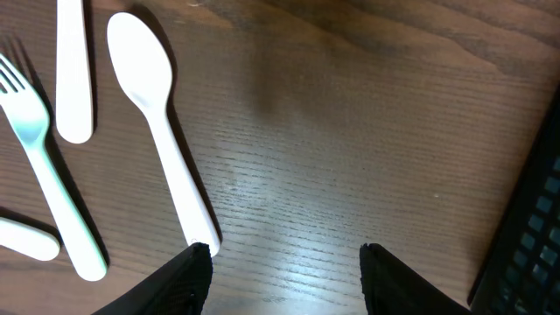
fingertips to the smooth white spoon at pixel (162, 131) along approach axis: 95 mm
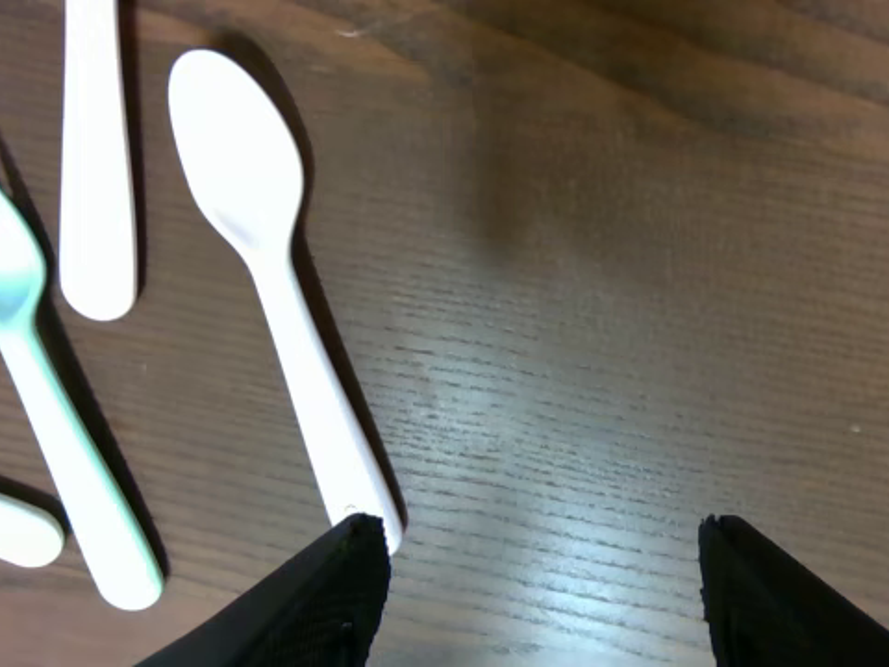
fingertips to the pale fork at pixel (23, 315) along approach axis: 93 mm
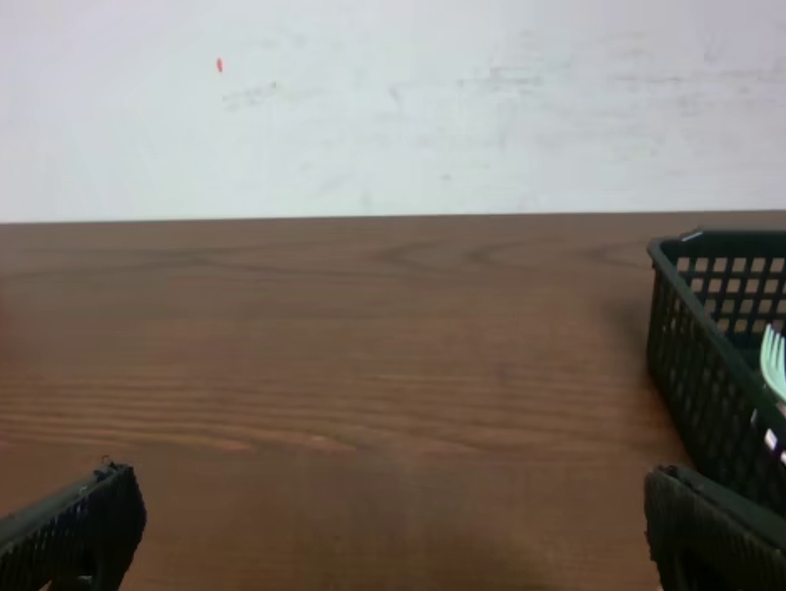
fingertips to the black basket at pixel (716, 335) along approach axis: 159 mm
